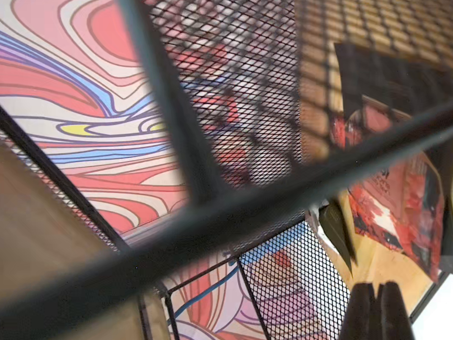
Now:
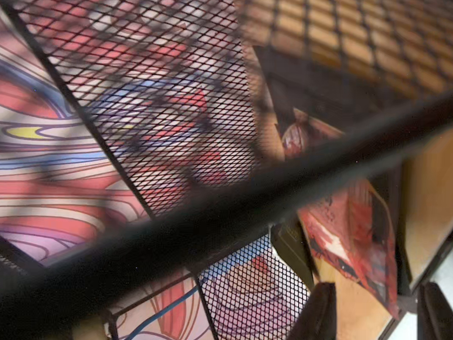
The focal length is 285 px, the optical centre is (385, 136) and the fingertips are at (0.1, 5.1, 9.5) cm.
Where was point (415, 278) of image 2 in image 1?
out of view
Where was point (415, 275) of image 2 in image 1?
out of view
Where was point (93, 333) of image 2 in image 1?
[154, 303]
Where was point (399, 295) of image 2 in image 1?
[443, 256]
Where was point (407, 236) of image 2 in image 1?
out of view
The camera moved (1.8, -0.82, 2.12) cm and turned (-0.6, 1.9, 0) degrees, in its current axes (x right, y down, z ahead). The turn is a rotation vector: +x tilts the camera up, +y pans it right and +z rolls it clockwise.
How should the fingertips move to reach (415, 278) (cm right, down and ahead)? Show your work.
Same point in image 1: out of view, so can't triangulate
Depth ≈ 10.7 cm
Right of the camera ≈ 1.2 cm
Down from the camera ≈ 5.0 cm
Offset = (right, down, depth) − fingertips = (1.2, 5.0, 10.7) − (0.1, 5.1, 9.5) = (1.1, -0.1, 1.2) cm
Between the fingers? maybe
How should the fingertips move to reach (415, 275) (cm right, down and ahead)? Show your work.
Same point in image 1: out of view, so can't triangulate
Depth ≈ 10.6 cm
Right of the camera ≈ 1.1 cm
Down from the camera ≈ 4.8 cm
Offset = (right, down, depth) − fingertips = (1.1, 4.8, 10.6) − (0.1, 5.1, 9.5) = (1.0, -0.3, 1.1) cm
Between the fingers? maybe
